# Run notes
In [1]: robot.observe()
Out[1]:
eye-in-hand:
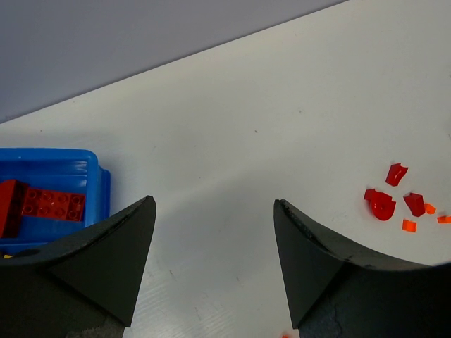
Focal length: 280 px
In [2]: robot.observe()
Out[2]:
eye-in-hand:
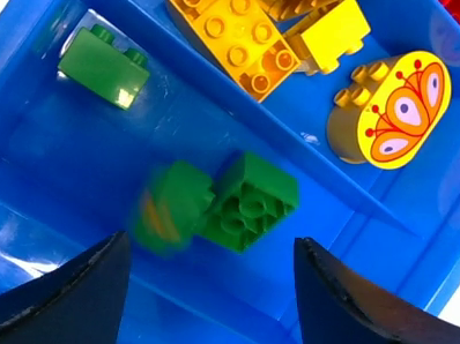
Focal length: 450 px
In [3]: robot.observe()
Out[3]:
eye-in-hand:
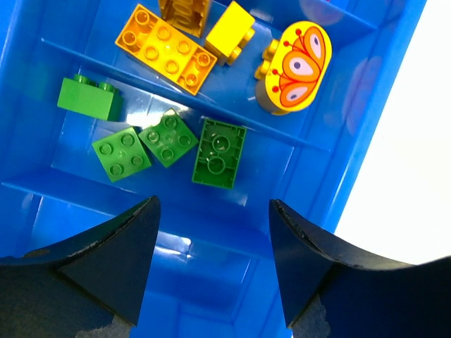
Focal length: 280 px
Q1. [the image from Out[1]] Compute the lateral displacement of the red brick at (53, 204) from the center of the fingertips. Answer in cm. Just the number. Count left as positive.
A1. +19.2

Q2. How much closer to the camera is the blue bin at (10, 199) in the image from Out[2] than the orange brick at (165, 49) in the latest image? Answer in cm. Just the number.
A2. 2.5

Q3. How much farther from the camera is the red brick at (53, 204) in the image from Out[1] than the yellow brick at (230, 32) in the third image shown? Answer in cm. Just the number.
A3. 13.1

